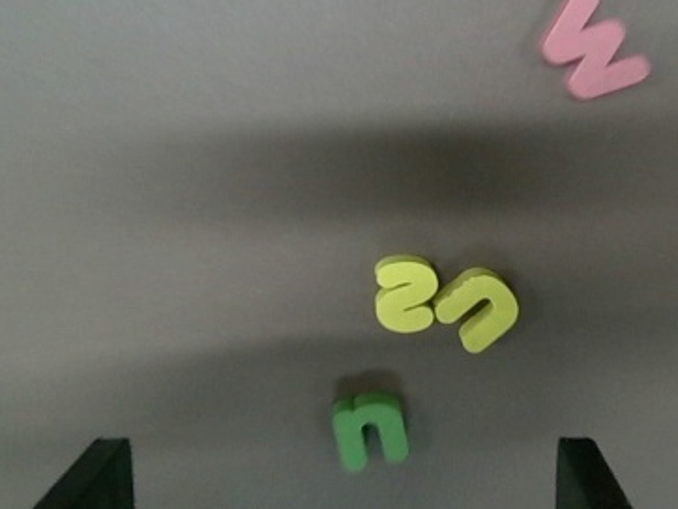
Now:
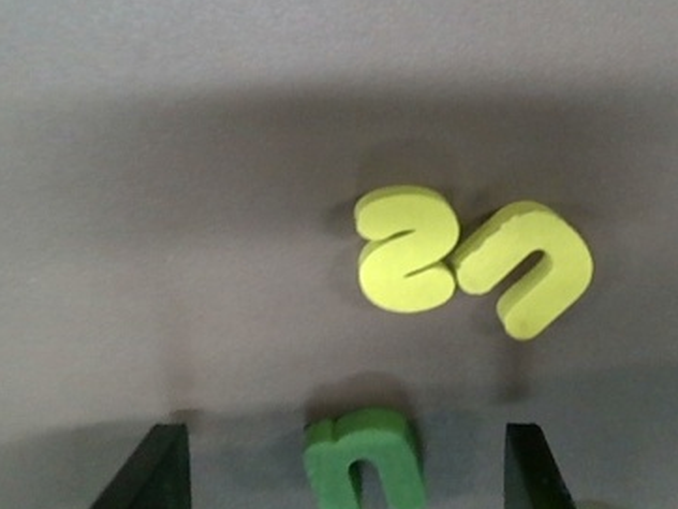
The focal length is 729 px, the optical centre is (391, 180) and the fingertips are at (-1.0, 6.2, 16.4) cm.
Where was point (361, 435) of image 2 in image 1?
[369, 407]
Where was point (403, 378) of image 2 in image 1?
[399, 371]
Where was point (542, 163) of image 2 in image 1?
[490, 244]
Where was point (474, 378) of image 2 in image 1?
[443, 374]
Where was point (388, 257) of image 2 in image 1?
[394, 298]
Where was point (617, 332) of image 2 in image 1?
[532, 351]
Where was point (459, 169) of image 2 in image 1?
[440, 246]
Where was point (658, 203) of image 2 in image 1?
[560, 272]
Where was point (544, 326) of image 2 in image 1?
[487, 345]
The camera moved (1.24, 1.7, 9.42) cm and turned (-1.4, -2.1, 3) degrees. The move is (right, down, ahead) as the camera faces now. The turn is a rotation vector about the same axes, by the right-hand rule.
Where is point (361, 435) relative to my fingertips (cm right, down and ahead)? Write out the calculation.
Same point in image 1: (369, 407)
Lens distortion: small
Without the rotation = (369, 407) rotated by (1.4, 2.1, -3) degrees = (407, 388)
Parallax in y = 388 - 435 = -47 px
Pixels from centre = 388 - 180 = 208 px
Depth = (focal length * move down - pixels from centre * move ahead) / parallax = (729 * 1.7 - 208 * 9.42) / (-47) = (1239.3 - 1959.36) / (-47) = -720.06 / (-47) = 15.3 cm
Right of the camera = (x - centre x) * depth / focal length = (361 - 391) * 15.3 / 729 = -0.6 cm
Down from the camera = (y - centre y) * depth / focal length = (435 - 180) * 15.3 / 729 = 5.4 cm
Offset = (right, down, depth) - fingertips = (-0.6, 5.4, 15.3) - (-1.0, 6.2, 16.4) = (0.4, -0.8, -1.1) cm
Would closing now pinch that exact spot? yes
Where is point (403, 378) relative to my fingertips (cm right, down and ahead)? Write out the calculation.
Same point in image 1: (399, 371)
Lens distortion: small
Without the rotation = (399, 371) rotated by (1.4, 2.1, -3) degrees = (435, 351)
Parallax in x = 435 - 403 = 32 px
Pixels from centre = 435 - 391 = 44 px
Depth = (focal length * move right - pixels from centre * move ahead) / parallax = (729 * 1.24 - 44 * 9.42) / 32 = (903.96 - 414.48) / 32 = 489.48 / 32 = 15.3 cm
Right of the camera = (x - centre x) * depth / focal length = (403 - 391) * 15.3 / 729 = 0.3 cm
Down from the camera = (y - centre y) * depth / focal length = (378 - 180) * 15.3 / 729 = 4.2 cm
Offset = (right, down, depth) - fingertips = (0.3, 4.2, 15.3) - (-1.0, 6.2, 16.4) = (1.3, -2.0, -1.1) cm
Would closing now pinch that exact spot? no
